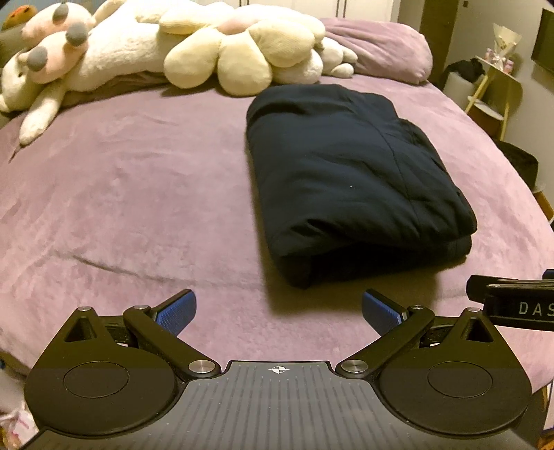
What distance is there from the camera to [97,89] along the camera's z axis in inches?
27.47

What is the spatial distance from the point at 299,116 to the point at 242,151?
139 millimetres

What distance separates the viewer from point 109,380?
1.86 inches

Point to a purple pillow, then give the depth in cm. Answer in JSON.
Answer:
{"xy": [381, 48], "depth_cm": 73.6}

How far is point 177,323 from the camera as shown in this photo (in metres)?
0.11

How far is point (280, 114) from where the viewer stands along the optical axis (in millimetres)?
370

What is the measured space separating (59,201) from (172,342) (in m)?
0.46

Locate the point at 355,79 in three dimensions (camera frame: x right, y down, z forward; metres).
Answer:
(0.265, -0.508, 0.752)

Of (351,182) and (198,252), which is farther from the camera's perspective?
(198,252)

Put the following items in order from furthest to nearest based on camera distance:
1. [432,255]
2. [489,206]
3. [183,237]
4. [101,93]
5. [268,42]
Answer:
[101,93] > [268,42] > [489,206] > [183,237] > [432,255]

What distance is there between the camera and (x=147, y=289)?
0.895 feet

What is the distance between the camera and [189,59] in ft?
1.90

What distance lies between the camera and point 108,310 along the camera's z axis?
252mm

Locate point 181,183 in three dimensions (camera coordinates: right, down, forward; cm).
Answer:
(-15.1, -7.2, 38.7)

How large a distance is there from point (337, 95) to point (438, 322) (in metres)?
0.37

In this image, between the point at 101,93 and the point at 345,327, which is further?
the point at 101,93

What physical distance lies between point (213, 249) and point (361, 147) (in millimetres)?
204

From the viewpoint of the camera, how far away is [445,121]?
59.0 cm
